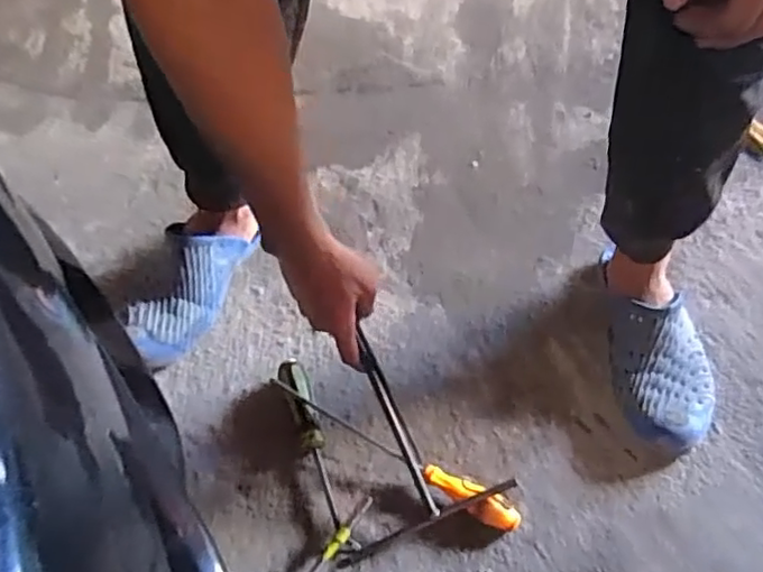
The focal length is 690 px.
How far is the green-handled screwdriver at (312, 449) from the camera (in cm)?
73.5
